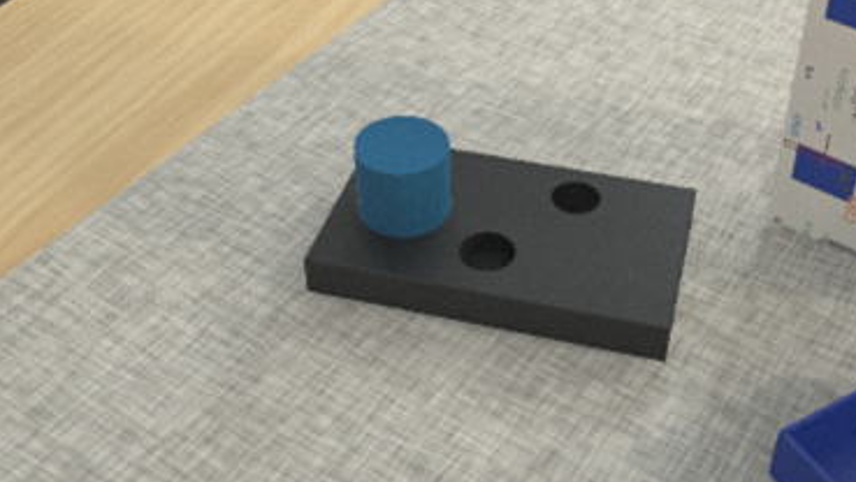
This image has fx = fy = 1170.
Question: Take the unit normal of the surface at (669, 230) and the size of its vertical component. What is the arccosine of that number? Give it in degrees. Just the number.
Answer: 0

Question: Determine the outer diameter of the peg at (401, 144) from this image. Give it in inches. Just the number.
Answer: 1.2

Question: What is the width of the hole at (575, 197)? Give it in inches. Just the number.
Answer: 0.6

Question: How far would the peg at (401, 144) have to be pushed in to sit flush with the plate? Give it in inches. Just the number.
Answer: 1.0

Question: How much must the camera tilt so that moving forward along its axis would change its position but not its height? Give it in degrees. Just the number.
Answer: 43

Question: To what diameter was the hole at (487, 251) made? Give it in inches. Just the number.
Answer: 0.7

